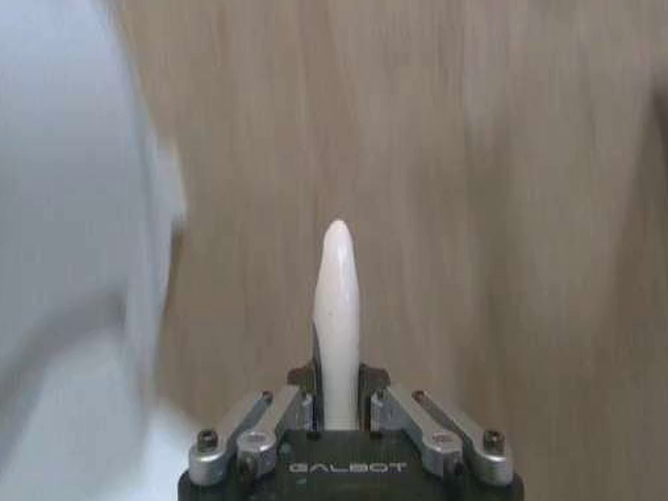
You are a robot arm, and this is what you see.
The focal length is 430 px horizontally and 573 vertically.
**Question:** Compare point (314, 388) with point (516, 303): which one is closer to the camera?
**Answer:** Point (314, 388)

**Question:** What's the depth to point (312, 136)? [cm]
**Answer:** About 48.1 centimeters

**Question:** How far are point (566, 316) and point (516, 303) from each other? [cm]
**Answer:** About 4.6 centimeters

**Question:** closest to cam between point (346, 368) and point (533, 381)?
**Answer:** Point (346, 368)

**Question:** Less than 70 centimeters from the camera: is that where point (566, 316) is?
**Answer:** Yes

**Question:** What's the z-distance of point (207, 283) from the camera? [cm]
**Answer:** About 53.8 centimeters

**Question:** Point (312, 136) to point (346, 368), how far? [cm]
**Answer:** About 33.3 centimeters

